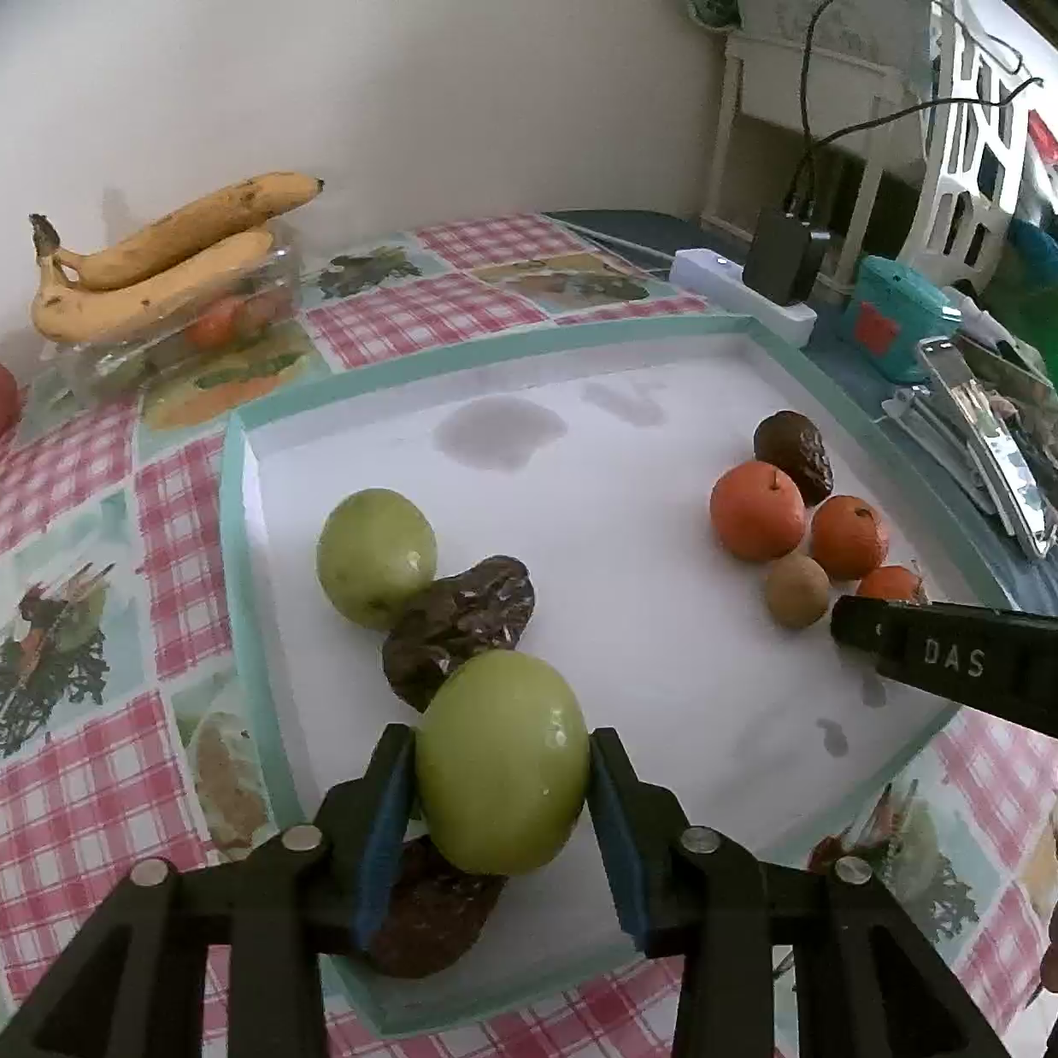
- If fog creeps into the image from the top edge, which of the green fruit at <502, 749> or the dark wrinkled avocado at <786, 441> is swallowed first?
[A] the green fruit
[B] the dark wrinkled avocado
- B
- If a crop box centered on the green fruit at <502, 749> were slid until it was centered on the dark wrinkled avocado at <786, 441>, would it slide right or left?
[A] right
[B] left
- A
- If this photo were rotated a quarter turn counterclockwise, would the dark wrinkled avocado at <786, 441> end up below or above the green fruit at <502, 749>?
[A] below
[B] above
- B
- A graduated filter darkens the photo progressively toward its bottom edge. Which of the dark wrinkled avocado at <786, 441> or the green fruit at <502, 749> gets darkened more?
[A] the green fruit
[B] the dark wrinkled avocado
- A
